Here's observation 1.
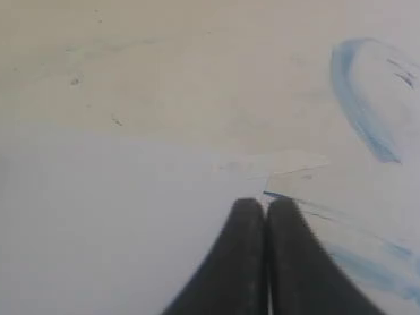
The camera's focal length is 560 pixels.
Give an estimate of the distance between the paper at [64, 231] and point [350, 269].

6.3 in

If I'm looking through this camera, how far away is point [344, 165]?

13.8 in

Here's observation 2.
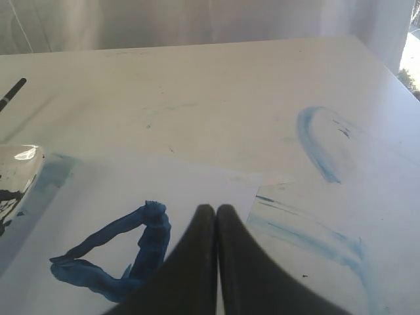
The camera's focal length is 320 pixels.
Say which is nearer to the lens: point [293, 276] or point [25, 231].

point [293, 276]

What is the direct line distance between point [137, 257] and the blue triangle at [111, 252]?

1.0 in

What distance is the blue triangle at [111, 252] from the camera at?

11.5 in

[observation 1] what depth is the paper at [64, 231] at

13.0 in

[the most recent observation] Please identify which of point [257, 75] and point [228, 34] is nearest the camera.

point [257, 75]

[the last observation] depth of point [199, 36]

30.3 in

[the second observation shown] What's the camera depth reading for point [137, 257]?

11.3 in

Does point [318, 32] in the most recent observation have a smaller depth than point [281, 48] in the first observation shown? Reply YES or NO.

NO

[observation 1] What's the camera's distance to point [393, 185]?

13.1 in

